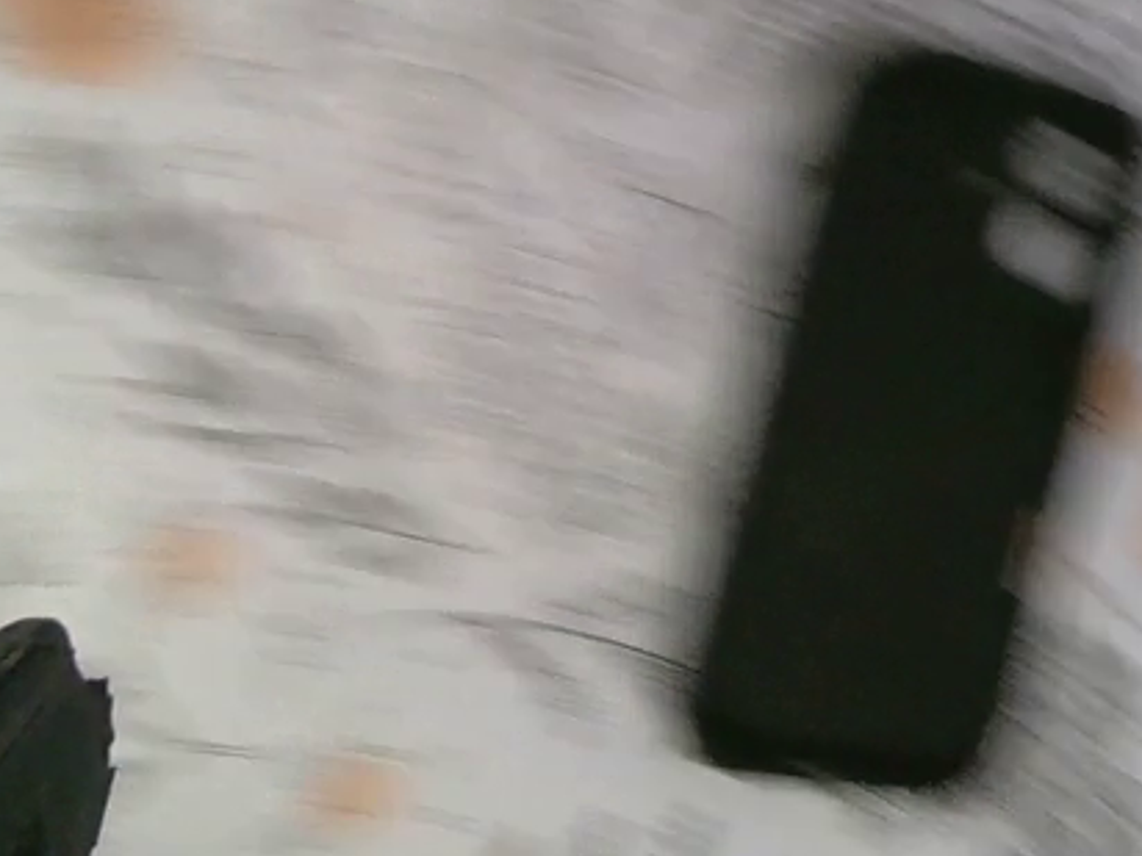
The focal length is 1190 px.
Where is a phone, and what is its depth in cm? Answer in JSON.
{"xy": [965, 259], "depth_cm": 25.5}
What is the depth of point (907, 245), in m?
0.251
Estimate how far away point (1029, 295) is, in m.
0.259
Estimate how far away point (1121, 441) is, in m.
0.268
